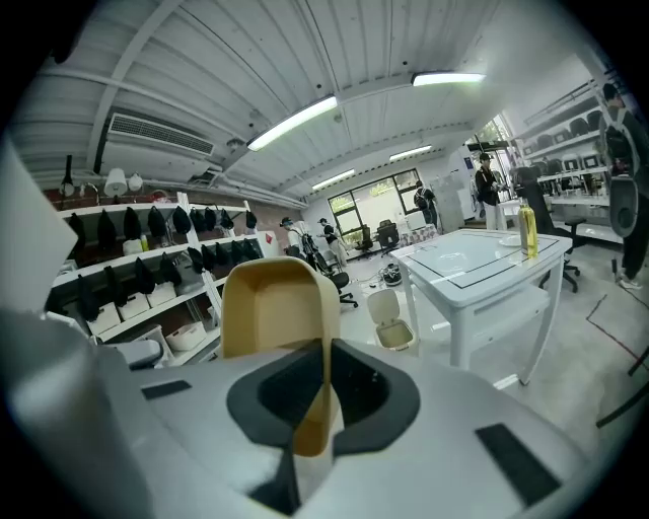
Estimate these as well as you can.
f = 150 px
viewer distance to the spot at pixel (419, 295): 6 feet
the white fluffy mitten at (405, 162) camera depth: not found
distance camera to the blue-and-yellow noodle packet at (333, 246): not in view
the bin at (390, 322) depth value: 3 feet
